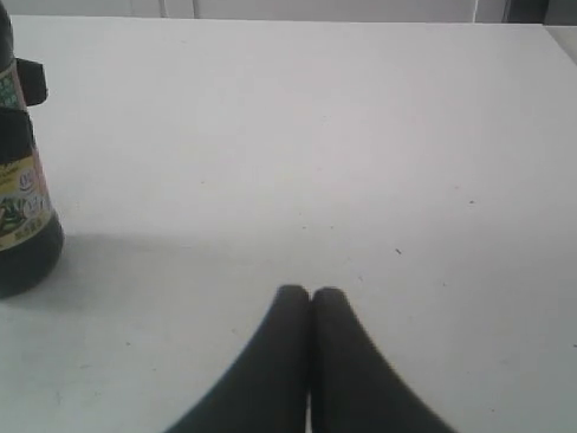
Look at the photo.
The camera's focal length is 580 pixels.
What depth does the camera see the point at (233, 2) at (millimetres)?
approximately 1070 millimetres

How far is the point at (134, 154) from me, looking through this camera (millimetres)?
approximately 465 millimetres

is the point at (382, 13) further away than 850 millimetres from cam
yep

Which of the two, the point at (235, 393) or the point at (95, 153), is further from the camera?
the point at (95, 153)

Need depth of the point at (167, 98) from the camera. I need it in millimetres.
approximately 538 millimetres

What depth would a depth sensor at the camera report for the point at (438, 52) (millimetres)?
approximately 614 millimetres

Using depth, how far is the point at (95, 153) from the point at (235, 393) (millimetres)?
approximately 421 millimetres

